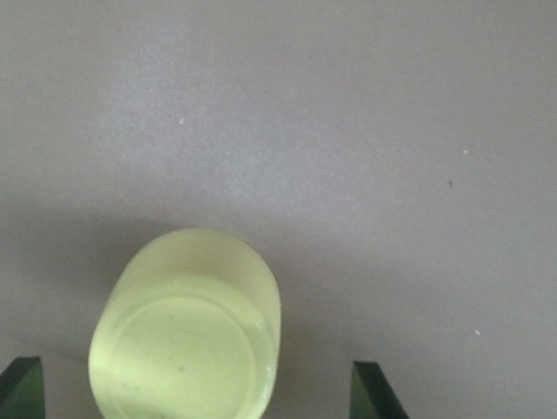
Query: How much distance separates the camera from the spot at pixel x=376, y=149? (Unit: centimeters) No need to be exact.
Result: 24 cm.
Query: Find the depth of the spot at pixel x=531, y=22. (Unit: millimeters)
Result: 250 mm.
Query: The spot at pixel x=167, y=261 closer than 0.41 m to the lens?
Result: Yes.
